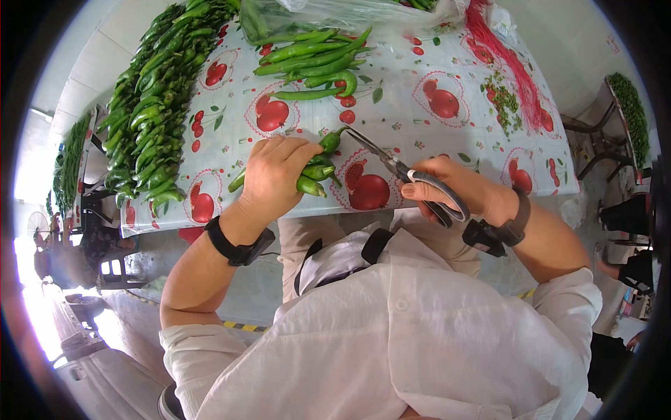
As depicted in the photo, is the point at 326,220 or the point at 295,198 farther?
the point at 326,220

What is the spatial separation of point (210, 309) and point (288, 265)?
0.26m

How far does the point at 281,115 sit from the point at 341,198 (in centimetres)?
17.6

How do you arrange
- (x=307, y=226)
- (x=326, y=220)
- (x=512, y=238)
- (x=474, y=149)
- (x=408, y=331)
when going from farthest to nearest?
1. (x=326, y=220)
2. (x=307, y=226)
3. (x=474, y=149)
4. (x=512, y=238)
5. (x=408, y=331)

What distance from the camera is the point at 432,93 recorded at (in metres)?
0.31

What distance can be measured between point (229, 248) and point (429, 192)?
0.25m

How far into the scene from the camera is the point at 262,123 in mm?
332

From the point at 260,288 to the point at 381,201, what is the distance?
1.02m

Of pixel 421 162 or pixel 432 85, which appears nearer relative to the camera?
pixel 421 162

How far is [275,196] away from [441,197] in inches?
7.43

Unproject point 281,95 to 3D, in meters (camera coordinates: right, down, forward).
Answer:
(-0.100, -0.193, 0.316)

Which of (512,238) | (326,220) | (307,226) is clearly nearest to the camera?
(512,238)

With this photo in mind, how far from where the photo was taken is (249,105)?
0.34m

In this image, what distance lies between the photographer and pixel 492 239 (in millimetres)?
236

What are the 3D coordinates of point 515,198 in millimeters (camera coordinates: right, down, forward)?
(201, -13, 183)

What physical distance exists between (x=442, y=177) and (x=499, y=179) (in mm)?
173

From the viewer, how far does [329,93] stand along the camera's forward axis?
0.32 meters

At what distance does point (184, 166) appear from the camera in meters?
0.35

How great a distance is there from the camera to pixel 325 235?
0.54 metres

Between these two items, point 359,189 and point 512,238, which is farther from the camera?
point 359,189

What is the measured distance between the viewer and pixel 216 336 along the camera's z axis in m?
0.20

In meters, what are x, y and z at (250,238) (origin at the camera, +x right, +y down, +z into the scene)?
(-0.115, 0.037, 0.259)

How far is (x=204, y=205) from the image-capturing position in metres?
0.34
